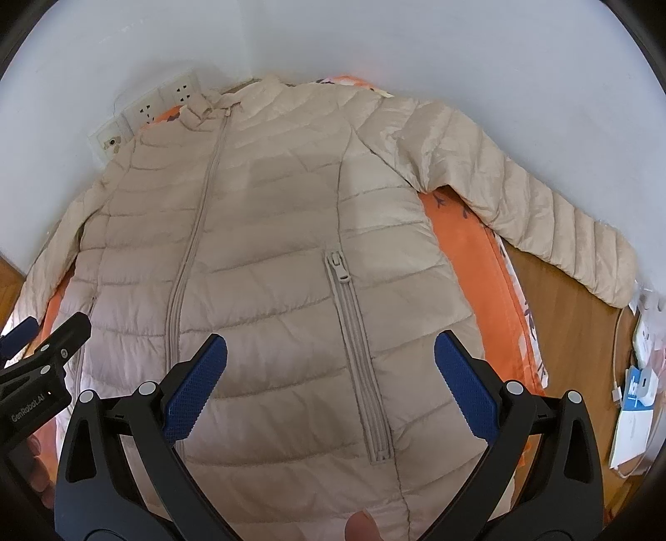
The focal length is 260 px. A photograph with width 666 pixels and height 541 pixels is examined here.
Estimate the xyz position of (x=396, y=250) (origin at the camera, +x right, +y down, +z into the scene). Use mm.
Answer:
(46, -14, 173)

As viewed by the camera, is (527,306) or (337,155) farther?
(337,155)

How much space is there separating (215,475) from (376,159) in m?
0.282

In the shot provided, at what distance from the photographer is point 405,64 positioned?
10.61 inches

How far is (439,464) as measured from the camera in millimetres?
101

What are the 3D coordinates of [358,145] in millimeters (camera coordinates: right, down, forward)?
(29, -126, 233)

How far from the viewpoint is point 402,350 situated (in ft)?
0.454

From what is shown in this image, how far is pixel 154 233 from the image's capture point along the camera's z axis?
21.0cm

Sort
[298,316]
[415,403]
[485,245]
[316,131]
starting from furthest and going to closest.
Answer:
[316,131], [485,245], [298,316], [415,403]

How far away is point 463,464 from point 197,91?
27.68 inches

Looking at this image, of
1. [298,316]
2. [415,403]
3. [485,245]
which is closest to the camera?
[415,403]

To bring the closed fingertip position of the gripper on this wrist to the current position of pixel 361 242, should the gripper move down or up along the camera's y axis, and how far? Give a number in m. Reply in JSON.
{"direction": "up", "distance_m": 0.056}

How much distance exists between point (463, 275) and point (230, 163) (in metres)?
0.259

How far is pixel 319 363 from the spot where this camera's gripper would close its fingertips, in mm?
20

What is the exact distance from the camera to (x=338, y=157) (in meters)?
0.228

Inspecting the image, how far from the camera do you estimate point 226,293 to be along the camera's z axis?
0.545 ft

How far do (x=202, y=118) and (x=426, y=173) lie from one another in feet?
1.087

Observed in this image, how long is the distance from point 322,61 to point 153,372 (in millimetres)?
513

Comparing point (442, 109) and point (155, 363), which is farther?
point (442, 109)

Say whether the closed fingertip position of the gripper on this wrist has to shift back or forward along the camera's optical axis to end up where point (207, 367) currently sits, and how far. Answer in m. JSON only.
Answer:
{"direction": "back", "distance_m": 0.042}

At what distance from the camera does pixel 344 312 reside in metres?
0.153

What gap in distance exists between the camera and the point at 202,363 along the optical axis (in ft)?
0.273

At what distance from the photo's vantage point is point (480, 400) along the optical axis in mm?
65

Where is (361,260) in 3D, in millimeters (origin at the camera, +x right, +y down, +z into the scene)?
(21, -7, 170)

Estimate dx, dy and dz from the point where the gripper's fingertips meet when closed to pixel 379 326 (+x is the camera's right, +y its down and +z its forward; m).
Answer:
(0.028, -0.004, 0.018)

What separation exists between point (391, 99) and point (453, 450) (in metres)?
0.343

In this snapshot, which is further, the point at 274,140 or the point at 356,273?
the point at 274,140
